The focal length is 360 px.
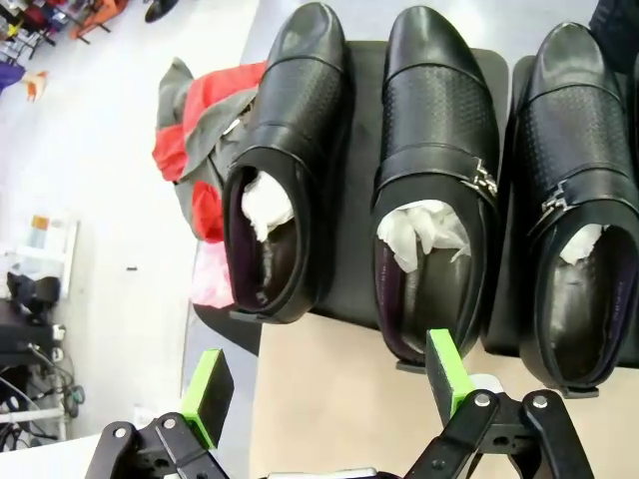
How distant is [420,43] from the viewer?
0.23 meters

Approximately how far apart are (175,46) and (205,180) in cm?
177.4

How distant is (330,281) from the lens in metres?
0.32

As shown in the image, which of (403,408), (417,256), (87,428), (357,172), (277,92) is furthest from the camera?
(87,428)

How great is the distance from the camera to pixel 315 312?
0.33m

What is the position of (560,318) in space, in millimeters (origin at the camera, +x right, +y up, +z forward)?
(173, -53, 219)

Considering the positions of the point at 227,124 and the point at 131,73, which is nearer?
the point at 227,124

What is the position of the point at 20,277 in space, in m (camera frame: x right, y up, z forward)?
(-2.227, -0.238, 2.014)

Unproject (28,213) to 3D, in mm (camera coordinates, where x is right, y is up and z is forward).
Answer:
(-2476, 277, 2344)

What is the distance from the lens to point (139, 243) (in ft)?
5.76

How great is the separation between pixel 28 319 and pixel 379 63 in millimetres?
2727

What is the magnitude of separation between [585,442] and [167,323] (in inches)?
66.57

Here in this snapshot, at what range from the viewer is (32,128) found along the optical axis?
264.0cm

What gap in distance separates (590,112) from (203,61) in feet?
6.81

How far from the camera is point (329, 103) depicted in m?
0.26

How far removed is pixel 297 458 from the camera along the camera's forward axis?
1.225 feet

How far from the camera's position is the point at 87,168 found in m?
2.07

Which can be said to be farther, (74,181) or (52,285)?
(74,181)

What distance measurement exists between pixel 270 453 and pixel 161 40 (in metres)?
2.54

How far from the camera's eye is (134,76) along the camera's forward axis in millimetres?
2051

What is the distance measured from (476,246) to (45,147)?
343.7cm

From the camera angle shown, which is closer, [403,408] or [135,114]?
[403,408]

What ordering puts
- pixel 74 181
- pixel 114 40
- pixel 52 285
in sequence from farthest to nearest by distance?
pixel 114 40 → pixel 74 181 → pixel 52 285
